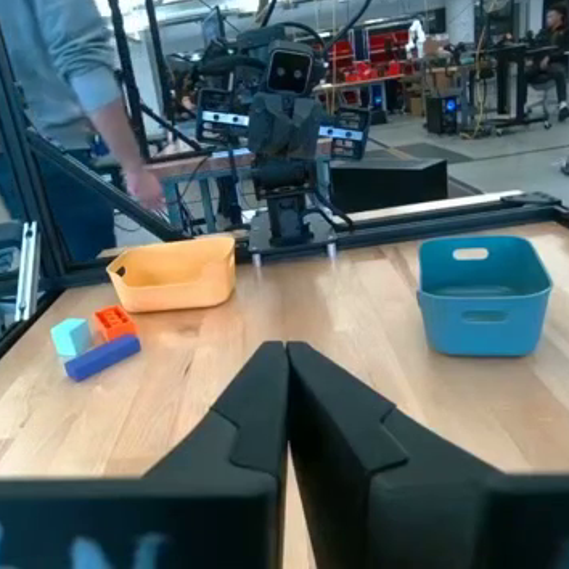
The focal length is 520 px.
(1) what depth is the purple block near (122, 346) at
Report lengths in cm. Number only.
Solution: 53.5
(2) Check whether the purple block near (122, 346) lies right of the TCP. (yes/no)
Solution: No.
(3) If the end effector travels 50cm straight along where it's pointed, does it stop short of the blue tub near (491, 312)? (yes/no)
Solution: No.
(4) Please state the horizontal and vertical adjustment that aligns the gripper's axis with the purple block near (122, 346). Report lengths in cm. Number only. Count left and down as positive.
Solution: (13.3, 20.0)
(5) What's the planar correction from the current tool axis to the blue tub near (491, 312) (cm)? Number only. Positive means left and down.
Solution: (-18.7, 11.6)
